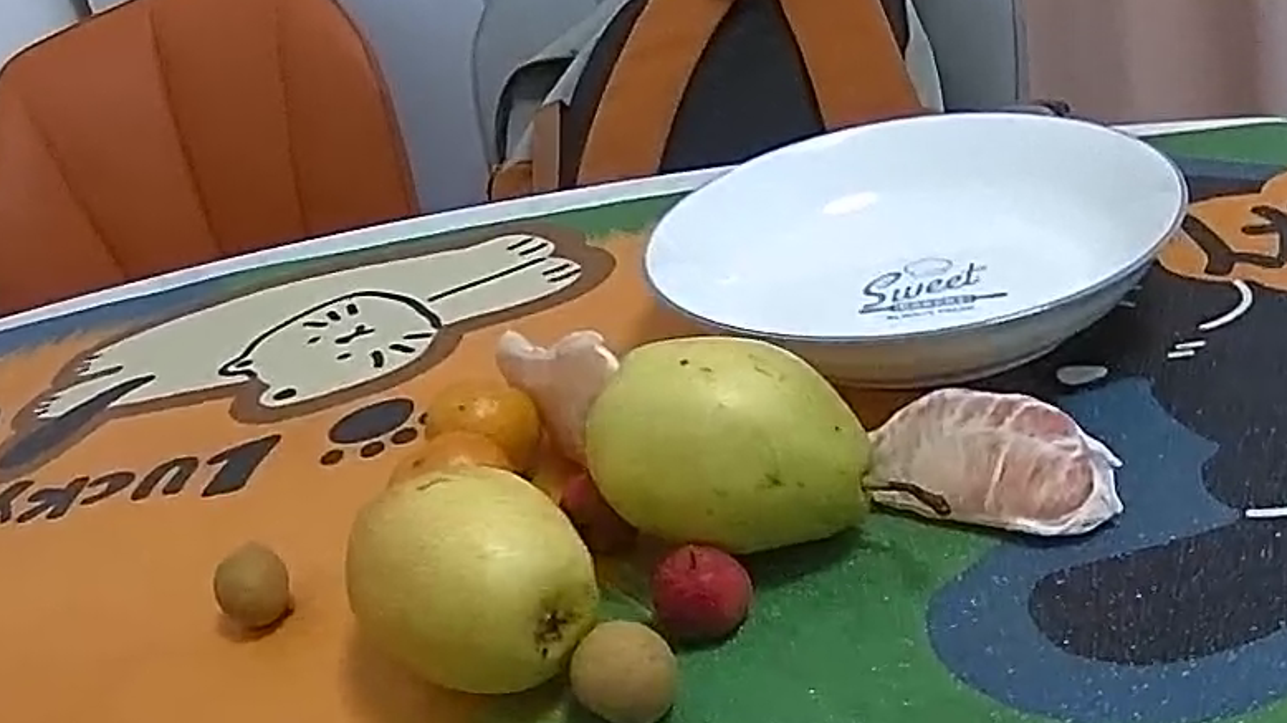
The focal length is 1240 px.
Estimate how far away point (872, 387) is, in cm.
41.4
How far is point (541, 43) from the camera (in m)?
1.008
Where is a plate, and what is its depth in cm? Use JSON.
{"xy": [1105, 172], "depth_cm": 46.5}
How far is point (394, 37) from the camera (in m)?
1.254
